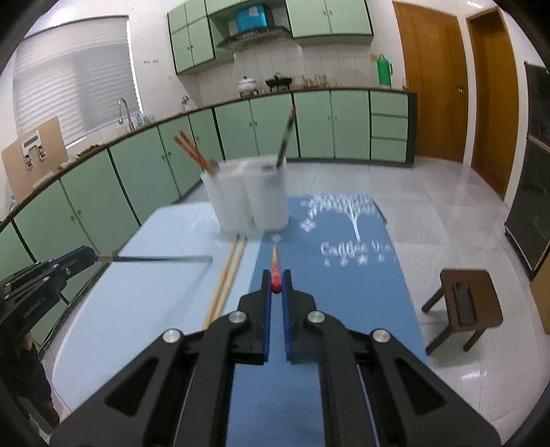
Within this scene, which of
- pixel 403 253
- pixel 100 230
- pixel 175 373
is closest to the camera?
pixel 175 373

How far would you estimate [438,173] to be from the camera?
1.658 metres

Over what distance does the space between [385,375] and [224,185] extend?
1.160 ft

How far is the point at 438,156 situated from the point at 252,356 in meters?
2.984

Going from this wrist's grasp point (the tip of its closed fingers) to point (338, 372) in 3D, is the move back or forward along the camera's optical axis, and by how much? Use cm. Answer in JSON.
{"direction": "back", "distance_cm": 7.9}

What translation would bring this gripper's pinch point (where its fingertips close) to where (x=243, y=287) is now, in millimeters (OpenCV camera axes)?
(-48, 56, 171)

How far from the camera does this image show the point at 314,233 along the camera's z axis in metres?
0.379

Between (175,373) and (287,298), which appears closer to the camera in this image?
(175,373)

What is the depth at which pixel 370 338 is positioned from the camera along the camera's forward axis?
0.065 metres

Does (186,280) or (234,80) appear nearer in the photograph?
(186,280)

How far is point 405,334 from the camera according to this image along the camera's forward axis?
7.68 inches

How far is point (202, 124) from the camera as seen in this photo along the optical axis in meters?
2.005

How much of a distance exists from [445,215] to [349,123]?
47.42 inches

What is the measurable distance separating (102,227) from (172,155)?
2.892ft

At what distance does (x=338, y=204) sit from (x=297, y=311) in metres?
0.387

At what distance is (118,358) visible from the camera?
199 mm

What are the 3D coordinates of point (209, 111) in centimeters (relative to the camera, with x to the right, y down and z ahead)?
(-75.6, -130.1, 207.1)

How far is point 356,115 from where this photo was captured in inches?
66.38

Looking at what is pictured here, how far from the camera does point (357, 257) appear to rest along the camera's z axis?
315 millimetres

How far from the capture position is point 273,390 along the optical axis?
0.173 m

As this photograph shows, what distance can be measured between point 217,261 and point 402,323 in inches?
11.91

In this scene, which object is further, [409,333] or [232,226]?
[232,226]

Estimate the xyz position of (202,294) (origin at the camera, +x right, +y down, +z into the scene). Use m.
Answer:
(-0.111, 0.105, 0.298)

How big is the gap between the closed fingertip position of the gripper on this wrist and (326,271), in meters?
0.193

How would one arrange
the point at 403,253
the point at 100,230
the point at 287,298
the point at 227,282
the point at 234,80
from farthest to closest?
the point at 234,80, the point at 100,230, the point at 403,253, the point at 227,282, the point at 287,298

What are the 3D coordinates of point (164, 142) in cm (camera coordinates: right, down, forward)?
(-96.0, -71.6, 154.2)

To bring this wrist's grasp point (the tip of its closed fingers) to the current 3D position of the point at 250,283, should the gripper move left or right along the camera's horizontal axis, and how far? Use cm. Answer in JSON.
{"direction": "left", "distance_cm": 4.0}
